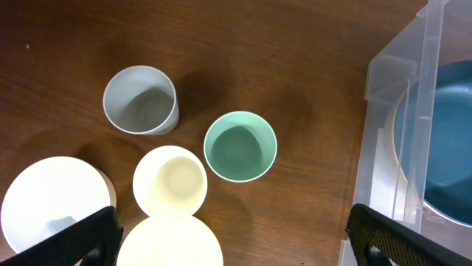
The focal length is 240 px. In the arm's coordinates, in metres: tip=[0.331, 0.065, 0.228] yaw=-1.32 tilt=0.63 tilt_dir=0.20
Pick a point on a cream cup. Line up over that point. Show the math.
Cream cup: at (169, 181)
Going straight down, the gripper lands at: (228, 188)
Offset right in the picture ≈ -0.080 m
Offset up in the picture ≈ 0.008 m
Picture right, in the arm's axes = (cos(yaw), sin(yaw)) = (cos(-1.32), sin(-1.32)) = (0.248, -0.969)
Picture up, in the arm's axes = (-sin(yaw), cos(yaw)) = (0.969, 0.248)
Move = offset right * picture right + offset up * picture up = -0.080 * (0.248, -0.969) + 0.008 * (0.969, 0.248) = (-0.012, 0.080) m
New position = tip + move = (0.331, 0.065) + (-0.012, 0.080) = (0.319, 0.145) m
Distance to move = sqrt((-0.012)^2 + 0.080^2) = 0.081 m
Already lined up (within 0.02 m)? 0.081 >= 0.02, so no
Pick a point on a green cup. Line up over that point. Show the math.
Green cup: at (240, 145)
Going straight down, the gripper lands at: (228, 188)
Offset right in the picture ≈ 0.015 m
Offset up in the picture ≈ 0.058 m
Picture right, in the arm's axes = (cos(yaw), sin(yaw)) = (cos(-1.32), sin(-1.32)) = (0.248, -0.969)
Picture up, in the arm's axes = (-sin(yaw), cos(yaw)) = (0.969, 0.248)
Move = offset right * picture right + offset up * picture up = 0.015 * (0.248, -0.969) + 0.058 * (0.969, 0.248) = (0.060, 0.000) m
New position = tip + move = (0.331, 0.065) + (0.060, 0.000) = (0.391, 0.065) m
Distance to move = sqrt(0.060^2 + 0.000^2) = 0.060 m
Already lined up (within 0.02 m)? 0.060 >= 0.02, so no
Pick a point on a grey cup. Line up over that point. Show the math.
Grey cup: at (140, 100)
Going straight down, the gripper lands at: (228, 188)
Offset right in the picture ≈ -0.123 m
Offset up in the picture ≈ 0.117 m
Picture right, in the arm's axes = (cos(yaw), sin(yaw)) = (cos(-1.32), sin(-1.32)) = (0.248, -0.969)
Picture up, in the arm's axes = (-sin(yaw), cos(yaw)) = (0.969, 0.248)
Move = offset right * picture right + offset up * picture up = -0.123 * (0.248, -0.969) + 0.117 * (0.969, 0.248) = (0.083, 0.148) m
New position = tip + move = (0.331, 0.065) + (0.083, 0.148) = (0.414, 0.213) m
Distance to move = sqrt(0.083^2 + 0.148^2) = 0.170 m
Already lined up (within 0.02 m)? 0.170 >= 0.02, so no
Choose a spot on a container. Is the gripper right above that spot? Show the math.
Container: at (384, 96)
Going straight down, the gripper lands at: (228, 188)
Offset right in the picture ≈ 0.224 m
Offset up in the picture ≈ 0.132 m
Picture right, in the arm's axes = (cos(yaw), sin(yaw)) = (cos(-1.32), sin(-1.32)) = (0.248, -0.969)
Picture up, in the arm's axes = (-sin(yaw), cos(yaw)) = (0.969, 0.248)
Move = offset right * picture right + offset up * picture up = 0.224 * (0.248, -0.969) + 0.132 * (0.969, 0.248) = (0.183, -0.184) m
New position = tip + move = (0.331, 0.065) + (0.183, -0.184) = (0.514, -0.119) m
Distance to move = sqrt(0.183^2 + (-0.184)^2) = 0.260 m
Lined up (within 0.02 m)? 0.260 >= 0.02, so no
